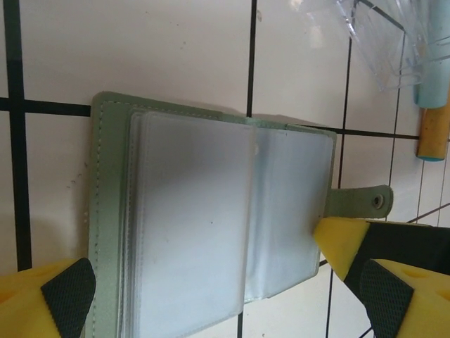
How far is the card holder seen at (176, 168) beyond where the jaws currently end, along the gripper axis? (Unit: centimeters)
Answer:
3.2 centimeters forward.
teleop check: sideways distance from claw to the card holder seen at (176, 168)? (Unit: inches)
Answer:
Should be 0.8 inches to the left.
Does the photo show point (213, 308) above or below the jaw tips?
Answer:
Point (213, 308) appears below the jaw tips in the photo.
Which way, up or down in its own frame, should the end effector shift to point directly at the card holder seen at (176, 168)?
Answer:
It's up.
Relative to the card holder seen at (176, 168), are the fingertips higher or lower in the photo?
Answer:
The fingertips are lower in the photo.
